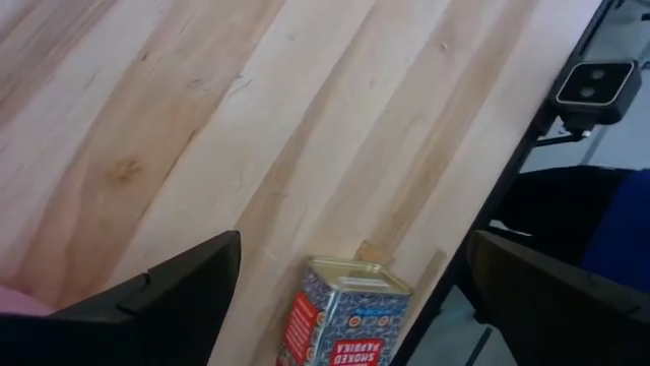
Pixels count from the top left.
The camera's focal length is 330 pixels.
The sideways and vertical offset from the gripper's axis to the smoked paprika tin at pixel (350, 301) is 0.003 metres right and 0.072 metres down.
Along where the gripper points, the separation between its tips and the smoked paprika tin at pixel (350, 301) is 0.059 metres.
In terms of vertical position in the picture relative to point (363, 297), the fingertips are further up.
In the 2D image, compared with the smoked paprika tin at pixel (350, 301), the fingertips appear higher.
